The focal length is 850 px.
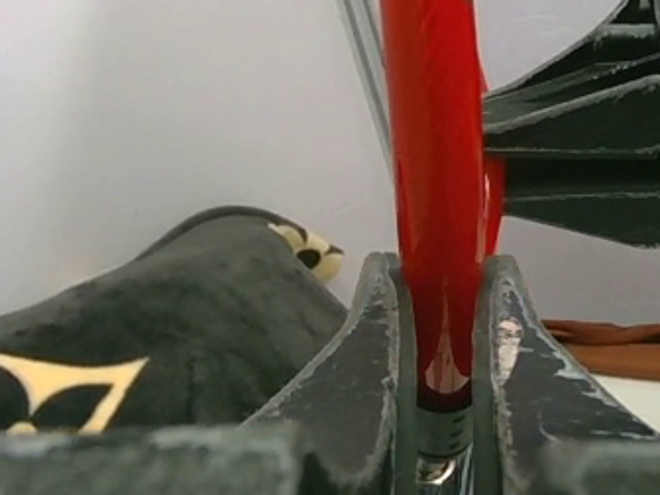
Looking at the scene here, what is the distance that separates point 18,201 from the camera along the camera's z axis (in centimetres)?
71.2

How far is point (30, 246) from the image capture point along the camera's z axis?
71.8cm

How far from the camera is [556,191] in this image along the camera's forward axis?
0.241 metres

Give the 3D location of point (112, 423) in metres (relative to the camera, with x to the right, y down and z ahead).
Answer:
(-0.122, 0.100, 0.526)

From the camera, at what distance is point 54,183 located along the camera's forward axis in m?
0.732

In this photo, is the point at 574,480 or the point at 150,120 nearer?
the point at 574,480

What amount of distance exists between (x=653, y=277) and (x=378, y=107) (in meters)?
0.365

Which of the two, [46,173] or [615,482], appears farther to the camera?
[46,173]

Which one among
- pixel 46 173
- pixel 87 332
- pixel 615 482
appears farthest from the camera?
pixel 46 173

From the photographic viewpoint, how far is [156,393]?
54.6 cm

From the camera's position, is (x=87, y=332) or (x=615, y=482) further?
(x=87, y=332)

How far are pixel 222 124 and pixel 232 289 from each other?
26.4 cm

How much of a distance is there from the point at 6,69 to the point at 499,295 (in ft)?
2.188

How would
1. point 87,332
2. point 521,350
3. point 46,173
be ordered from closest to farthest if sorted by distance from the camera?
point 521,350, point 87,332, point 46,173

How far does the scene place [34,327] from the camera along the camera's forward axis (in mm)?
578

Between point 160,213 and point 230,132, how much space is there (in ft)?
0.364

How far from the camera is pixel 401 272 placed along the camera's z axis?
12.6 cm

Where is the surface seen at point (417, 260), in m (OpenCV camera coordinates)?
(0.012, 0.002, 0.118)

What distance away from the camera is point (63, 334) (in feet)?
1.872

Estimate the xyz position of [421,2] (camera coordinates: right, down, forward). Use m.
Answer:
(0.011, -0.029, 0.099)

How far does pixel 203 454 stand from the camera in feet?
0.120

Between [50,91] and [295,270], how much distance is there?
0.253m

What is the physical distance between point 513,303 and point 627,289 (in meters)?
0.809
